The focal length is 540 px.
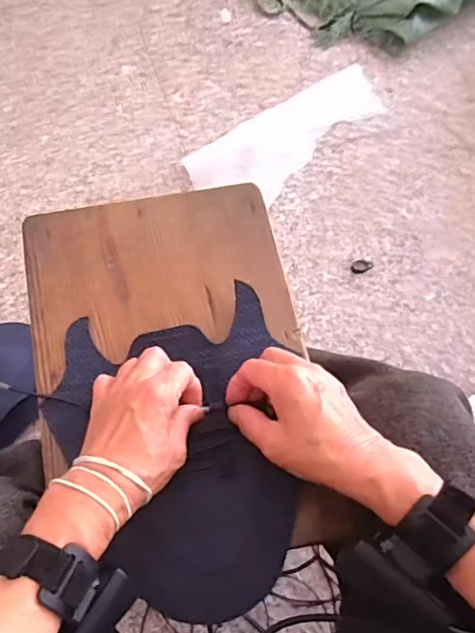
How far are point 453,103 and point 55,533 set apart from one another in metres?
1.154

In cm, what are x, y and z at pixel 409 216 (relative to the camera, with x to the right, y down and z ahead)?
(31.1, -17.9, 103.6)

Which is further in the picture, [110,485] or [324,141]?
[324,141]

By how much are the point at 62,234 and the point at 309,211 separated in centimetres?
61.4

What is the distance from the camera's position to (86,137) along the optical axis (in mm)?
1049

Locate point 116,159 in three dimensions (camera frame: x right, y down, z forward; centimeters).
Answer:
(-23.5, -29.7, 103.4)

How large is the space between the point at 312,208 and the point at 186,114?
0.315 m

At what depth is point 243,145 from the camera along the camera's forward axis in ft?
3.448

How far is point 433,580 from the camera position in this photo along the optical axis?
322mm

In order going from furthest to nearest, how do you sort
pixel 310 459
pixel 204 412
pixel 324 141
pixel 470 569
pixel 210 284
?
pixel 324 141
pixel 210 284
pixel 204 412
pixel 310 459
pixel 470 569

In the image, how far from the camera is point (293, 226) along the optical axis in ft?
3.283

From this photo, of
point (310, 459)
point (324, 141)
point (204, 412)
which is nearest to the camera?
point (310, 459)

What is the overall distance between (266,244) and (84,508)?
0.290 meters

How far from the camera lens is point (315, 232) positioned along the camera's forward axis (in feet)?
3.264

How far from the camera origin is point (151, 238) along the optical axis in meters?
0.497

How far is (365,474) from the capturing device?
328 millimetres

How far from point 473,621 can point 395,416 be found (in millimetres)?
135

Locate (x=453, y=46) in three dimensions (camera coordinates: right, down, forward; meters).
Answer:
(0.443, -0.557, 1.218)

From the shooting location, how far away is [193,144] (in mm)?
1060

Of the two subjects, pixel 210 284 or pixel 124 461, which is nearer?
pixel 124 461

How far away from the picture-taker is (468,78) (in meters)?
1.184

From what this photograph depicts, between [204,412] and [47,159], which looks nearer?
[204,412]

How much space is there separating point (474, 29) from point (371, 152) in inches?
16.36
